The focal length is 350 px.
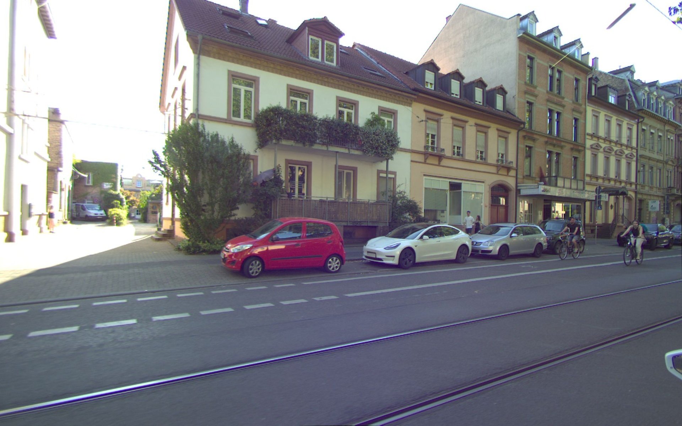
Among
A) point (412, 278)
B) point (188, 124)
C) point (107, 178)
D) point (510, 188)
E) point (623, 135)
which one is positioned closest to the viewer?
point (412, 278)

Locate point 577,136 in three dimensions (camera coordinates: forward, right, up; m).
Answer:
(31.05, 20.76, 6.78)

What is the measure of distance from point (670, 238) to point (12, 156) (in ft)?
139

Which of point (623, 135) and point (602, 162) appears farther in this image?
point (623, 135)

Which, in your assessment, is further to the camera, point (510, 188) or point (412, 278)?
point (510, 188)

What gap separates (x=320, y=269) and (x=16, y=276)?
7.14 m

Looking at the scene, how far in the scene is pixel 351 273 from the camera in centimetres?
978

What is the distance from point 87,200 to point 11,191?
36827mm

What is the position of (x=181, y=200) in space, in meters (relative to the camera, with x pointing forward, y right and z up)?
(12.69, -5.89, 0.54)

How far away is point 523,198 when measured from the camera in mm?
28222

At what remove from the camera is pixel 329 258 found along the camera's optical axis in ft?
33.7

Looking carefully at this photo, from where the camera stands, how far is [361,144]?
54.4ft

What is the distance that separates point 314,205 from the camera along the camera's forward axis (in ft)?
50.4

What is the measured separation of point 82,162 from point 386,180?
45097 mm

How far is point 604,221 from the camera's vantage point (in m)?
33.0

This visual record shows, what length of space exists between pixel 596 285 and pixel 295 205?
10609 mm

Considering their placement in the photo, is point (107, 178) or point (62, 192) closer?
point (62, 192)

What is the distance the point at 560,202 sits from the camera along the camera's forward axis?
107 feet

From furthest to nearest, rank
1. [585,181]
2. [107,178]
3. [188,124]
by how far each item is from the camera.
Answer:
1. [107,178]
2. [585,181]
3. [188,124]

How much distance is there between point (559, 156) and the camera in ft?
96.2

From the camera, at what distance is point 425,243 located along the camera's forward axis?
12.1 metres

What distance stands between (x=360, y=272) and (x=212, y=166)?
21.5 feet

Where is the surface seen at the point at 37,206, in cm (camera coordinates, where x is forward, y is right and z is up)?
(2031, -1780, 53)
